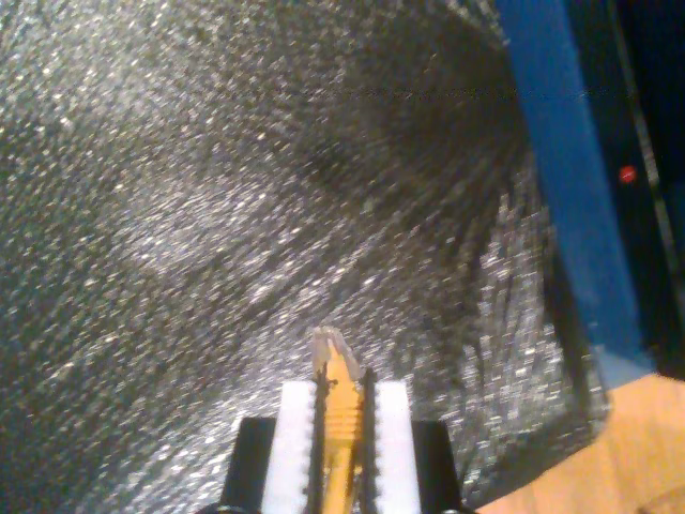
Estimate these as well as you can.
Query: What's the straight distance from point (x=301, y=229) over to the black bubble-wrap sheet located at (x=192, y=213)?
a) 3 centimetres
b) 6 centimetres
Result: b
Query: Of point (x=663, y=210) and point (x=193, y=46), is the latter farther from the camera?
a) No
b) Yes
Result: a
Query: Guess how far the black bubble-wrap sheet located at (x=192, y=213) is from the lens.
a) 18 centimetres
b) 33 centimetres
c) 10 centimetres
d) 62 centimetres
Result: b
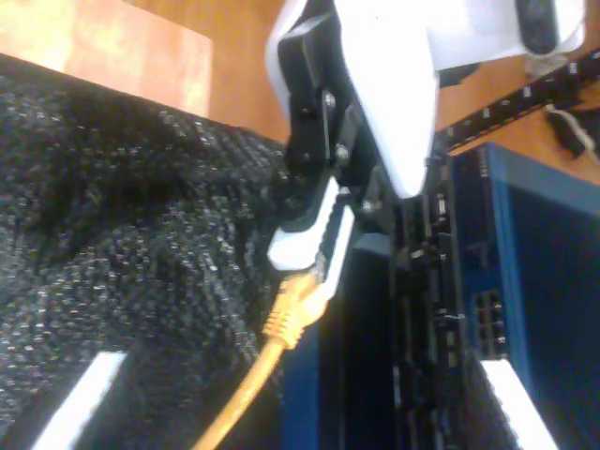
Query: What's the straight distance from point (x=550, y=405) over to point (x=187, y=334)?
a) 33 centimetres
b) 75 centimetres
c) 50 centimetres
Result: a
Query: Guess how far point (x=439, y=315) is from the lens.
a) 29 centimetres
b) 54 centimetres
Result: b
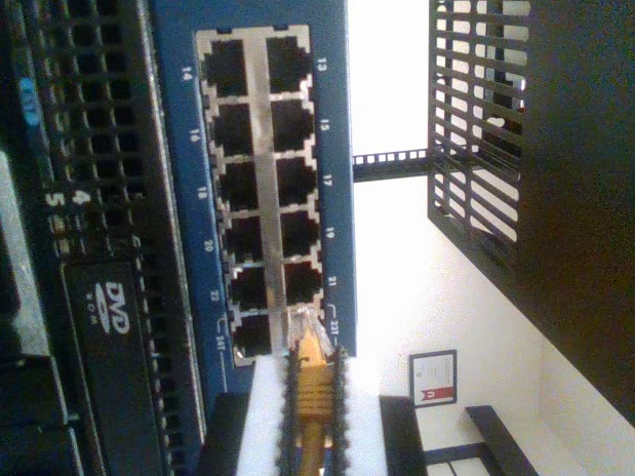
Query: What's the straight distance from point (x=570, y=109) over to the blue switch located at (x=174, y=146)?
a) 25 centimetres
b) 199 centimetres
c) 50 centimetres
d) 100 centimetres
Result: a
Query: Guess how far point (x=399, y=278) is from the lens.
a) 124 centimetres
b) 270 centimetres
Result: b
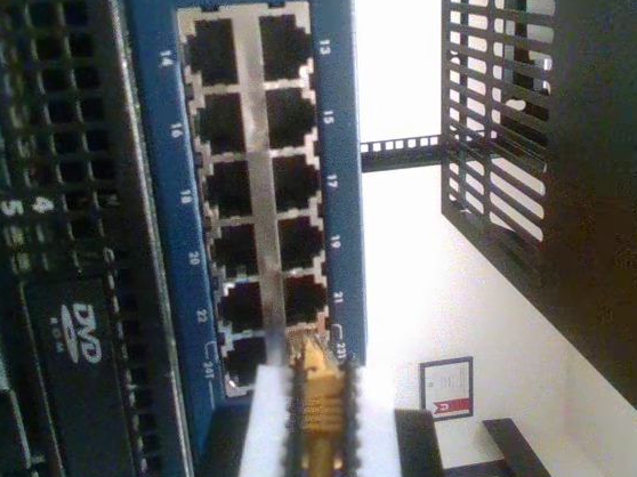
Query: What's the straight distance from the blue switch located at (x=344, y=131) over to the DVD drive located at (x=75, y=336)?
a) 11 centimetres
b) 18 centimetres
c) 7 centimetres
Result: c
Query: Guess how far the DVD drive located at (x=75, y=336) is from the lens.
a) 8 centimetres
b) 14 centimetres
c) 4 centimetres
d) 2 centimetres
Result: b
